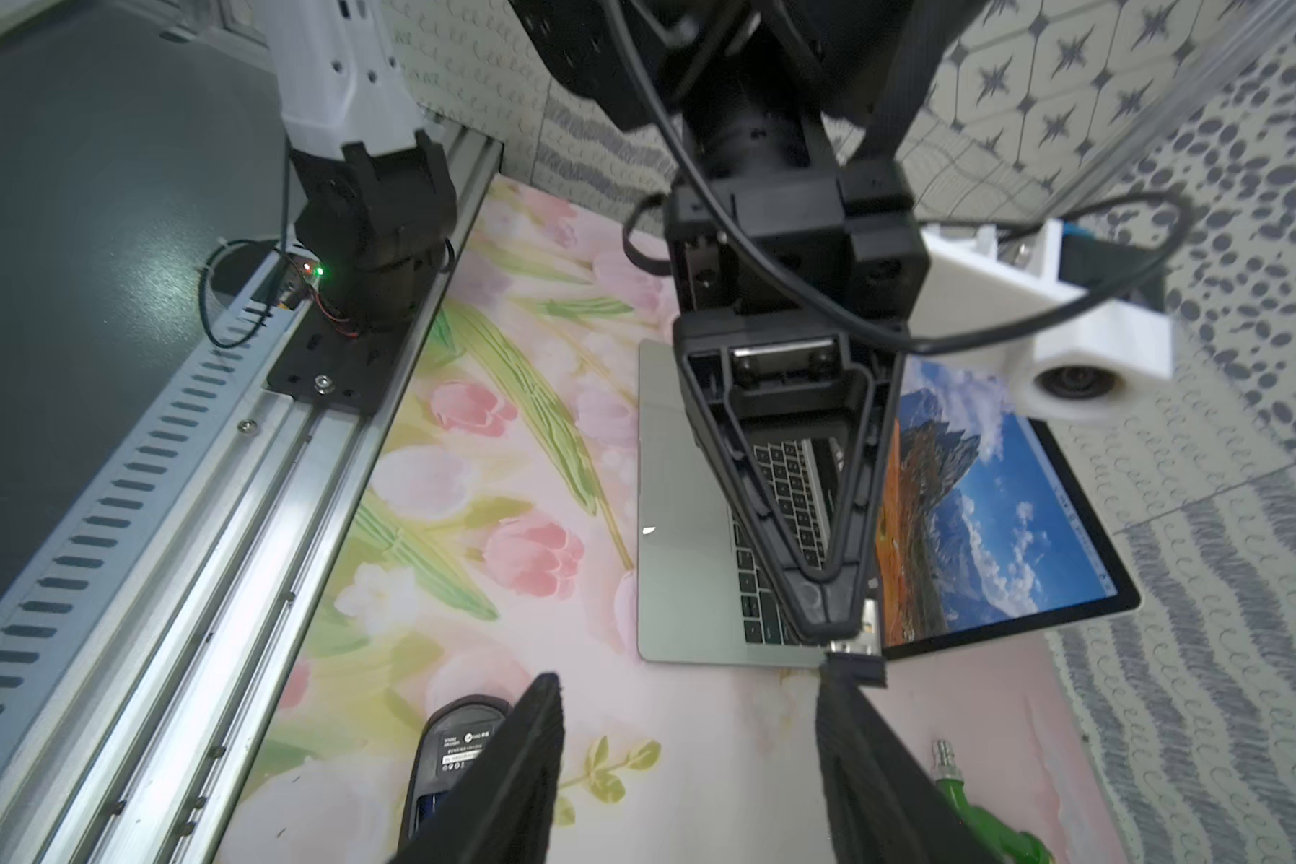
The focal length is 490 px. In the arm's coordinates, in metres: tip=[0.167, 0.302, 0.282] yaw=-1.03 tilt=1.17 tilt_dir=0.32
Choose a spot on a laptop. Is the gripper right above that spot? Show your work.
Laptop: at (978, 483)
Going straight down, the gripper lands at: (481, 777)
Gap right in the image: about 0.336 m
Gap up in the image: about 0.198 m
Image right, in the arm's axes = (cos(yaw), sin(yaw)) = (cos(-1.03), sin(-1.03)) = (0.515, -0.857)
Image up, in the arm's axes = (-sin(yaw), cos(yaw)) = (0.857, 0.515)
Move = gap right * image right + gap up * image up = 0.336 * (0.515, -0.857) + 0.198 * (0.857, 0.515) = (0.343, -0.186) m
New position = tip + move = (0.167, 0.302) + (0.343, -0.186) = (0.510, 0.116) m
Length of the move = sqrt(0.343^2 + (-0.186)^2) = 0.390 m
Lined up (within 0.02 m)? 0.390 >= 0.02, so no
